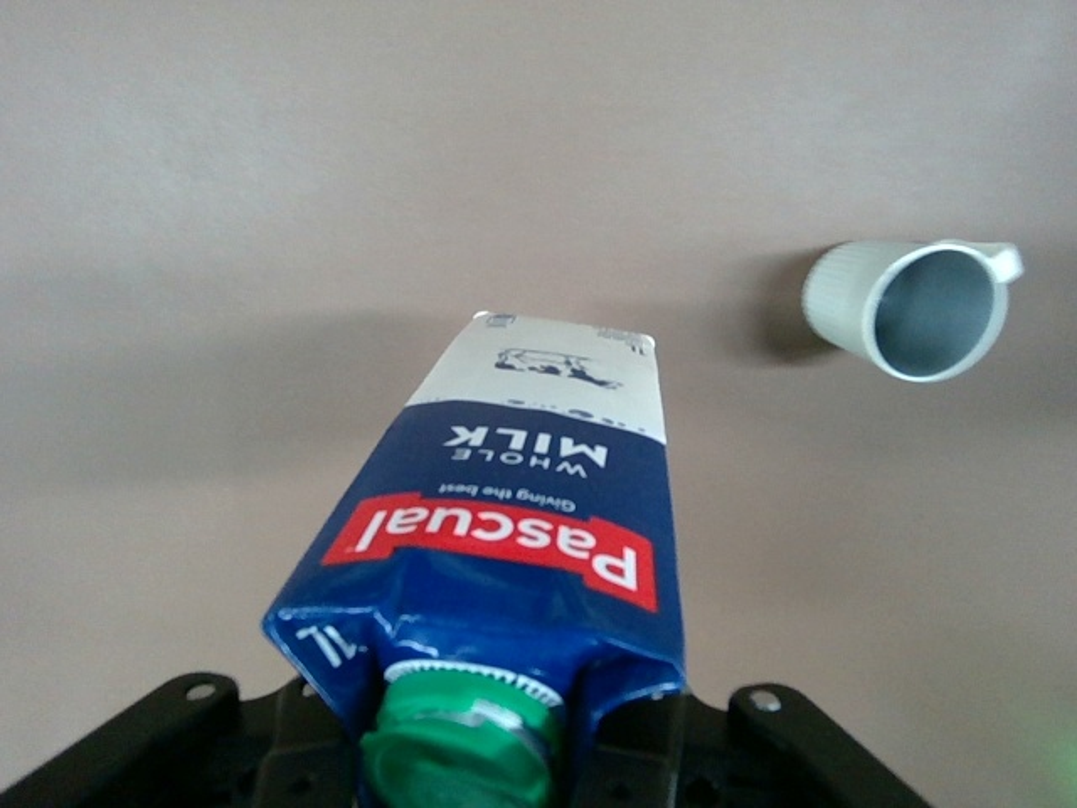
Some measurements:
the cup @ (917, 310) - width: 8.3 cm
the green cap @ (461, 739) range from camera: 9.4 cm
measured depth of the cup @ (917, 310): 44.9 cm
